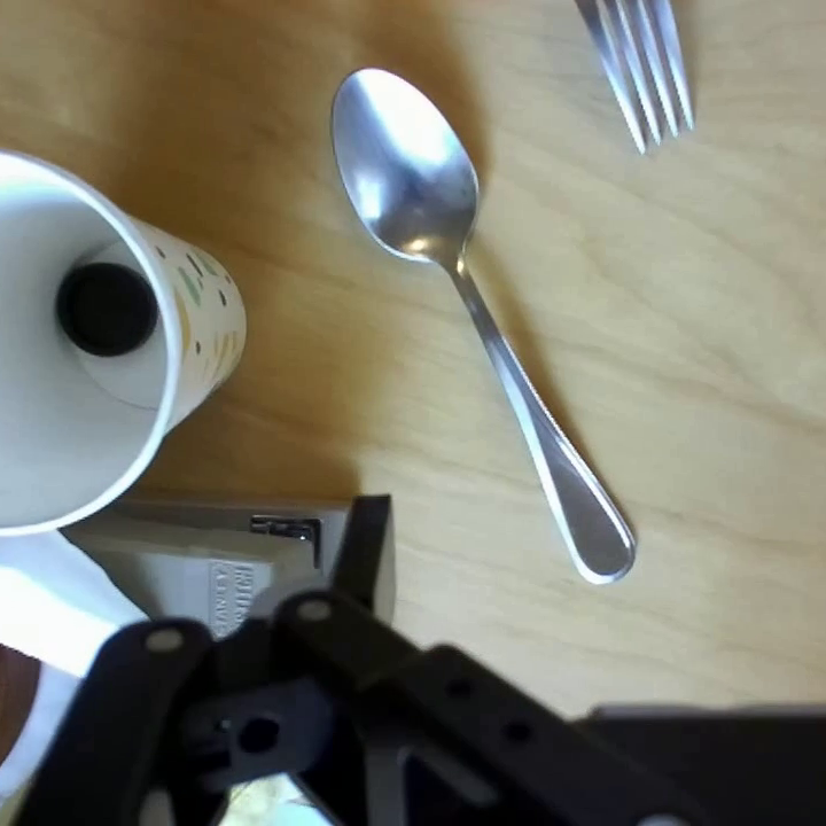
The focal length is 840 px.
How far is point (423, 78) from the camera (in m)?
0.285
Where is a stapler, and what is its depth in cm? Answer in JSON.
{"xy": [192, 568], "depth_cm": 25.4}
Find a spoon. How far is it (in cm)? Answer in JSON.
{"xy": [536, 414], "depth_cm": 29.8}
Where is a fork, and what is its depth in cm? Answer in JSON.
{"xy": [639, 62], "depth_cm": 27.7}
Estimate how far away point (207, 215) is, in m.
0.293
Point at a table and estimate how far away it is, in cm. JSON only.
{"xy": [794, 321], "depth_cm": 29.5}
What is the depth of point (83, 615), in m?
0.246
